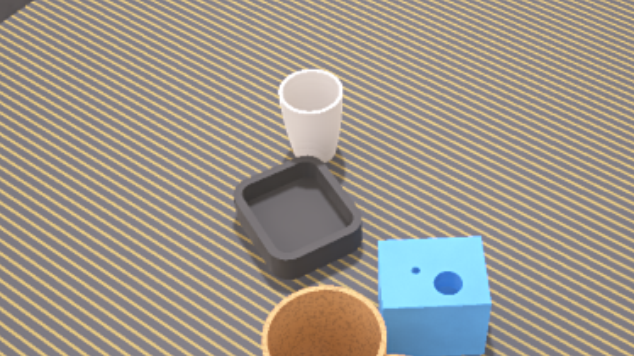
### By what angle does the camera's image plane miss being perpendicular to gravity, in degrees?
41°

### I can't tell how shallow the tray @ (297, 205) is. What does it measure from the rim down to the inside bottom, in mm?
18 mm

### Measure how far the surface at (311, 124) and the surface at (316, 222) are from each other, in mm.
74 mm

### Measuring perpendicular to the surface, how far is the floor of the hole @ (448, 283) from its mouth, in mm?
17 mm

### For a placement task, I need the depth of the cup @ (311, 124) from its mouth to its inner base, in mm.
63 mm

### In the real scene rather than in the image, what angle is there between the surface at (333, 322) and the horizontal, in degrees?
87°

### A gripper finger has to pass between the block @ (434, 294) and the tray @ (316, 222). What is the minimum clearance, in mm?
40 mm

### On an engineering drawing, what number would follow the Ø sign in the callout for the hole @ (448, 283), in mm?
19 mm

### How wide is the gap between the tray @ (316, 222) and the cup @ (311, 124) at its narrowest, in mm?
8 mm

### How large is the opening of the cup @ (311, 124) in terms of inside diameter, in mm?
44 mm

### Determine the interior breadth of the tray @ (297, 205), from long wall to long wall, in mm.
62 mm

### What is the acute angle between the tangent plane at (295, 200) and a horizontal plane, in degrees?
0°

